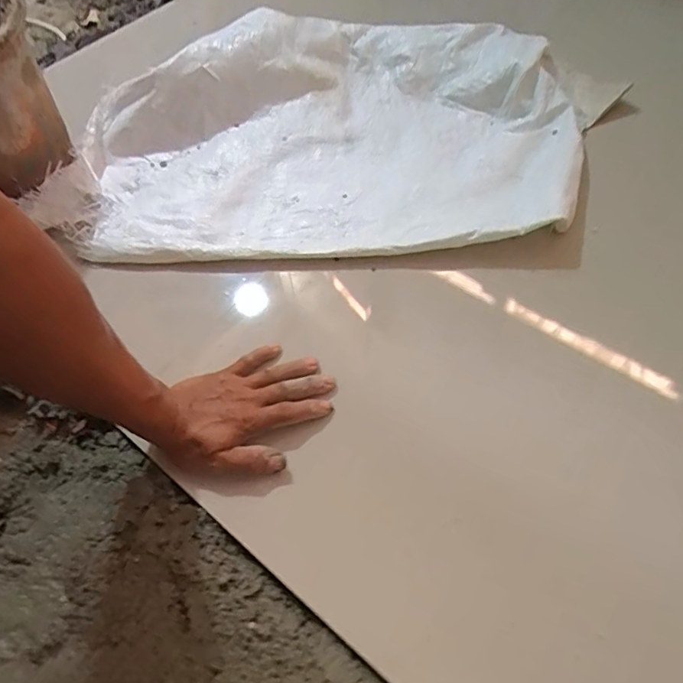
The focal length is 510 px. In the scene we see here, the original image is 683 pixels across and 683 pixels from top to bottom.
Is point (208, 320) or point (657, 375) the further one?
point (208, 320)

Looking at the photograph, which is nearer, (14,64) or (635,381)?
(14,64)

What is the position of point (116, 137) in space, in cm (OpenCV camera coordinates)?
(-29.9, -27.2, 69.4)

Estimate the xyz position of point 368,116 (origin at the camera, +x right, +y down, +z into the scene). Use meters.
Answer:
(0.039, -0.325, 0.744)

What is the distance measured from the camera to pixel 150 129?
69.7 centimetres

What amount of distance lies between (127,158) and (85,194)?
0.101 meters

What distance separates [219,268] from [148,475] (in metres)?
0.239

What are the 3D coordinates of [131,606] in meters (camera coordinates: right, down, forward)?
(-0.164, 0.208, 0.402)

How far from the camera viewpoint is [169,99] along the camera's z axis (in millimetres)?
683

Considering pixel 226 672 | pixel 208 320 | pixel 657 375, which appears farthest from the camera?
pixel 208 320

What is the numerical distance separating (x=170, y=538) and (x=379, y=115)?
60.3 centimetres

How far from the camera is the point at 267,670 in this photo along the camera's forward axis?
14.74 inches

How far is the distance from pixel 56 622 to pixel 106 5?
42.33 inches

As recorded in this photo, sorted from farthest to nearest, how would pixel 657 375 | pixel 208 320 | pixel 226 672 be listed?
pixel 208 320 → pixel 657 375 → pixel 226 672

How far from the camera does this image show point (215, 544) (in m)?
0.429

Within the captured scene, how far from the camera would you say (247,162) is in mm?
674

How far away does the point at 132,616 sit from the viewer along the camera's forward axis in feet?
1.306

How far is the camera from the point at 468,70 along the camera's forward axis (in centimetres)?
72.7

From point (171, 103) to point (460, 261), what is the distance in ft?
1.438

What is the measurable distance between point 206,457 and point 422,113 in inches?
21.91

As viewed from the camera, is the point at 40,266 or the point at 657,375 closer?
the point at 40,266

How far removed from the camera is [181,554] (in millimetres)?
425

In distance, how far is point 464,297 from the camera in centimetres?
208.1
